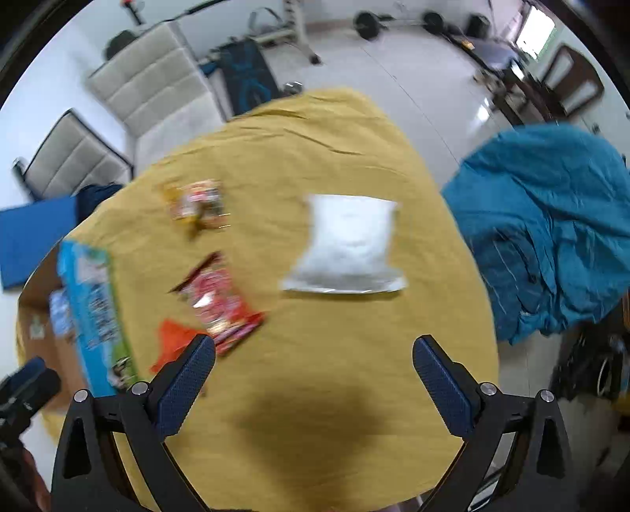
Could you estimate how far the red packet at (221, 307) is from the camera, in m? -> 0.265 m or so.
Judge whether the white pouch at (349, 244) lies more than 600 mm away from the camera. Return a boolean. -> false
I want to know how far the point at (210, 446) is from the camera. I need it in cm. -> I'd estimate 25.9 cm.
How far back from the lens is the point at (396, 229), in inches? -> 10.7 in or so.
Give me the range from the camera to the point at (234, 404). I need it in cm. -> Approximately 26.8 cm.
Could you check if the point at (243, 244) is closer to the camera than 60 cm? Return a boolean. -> true
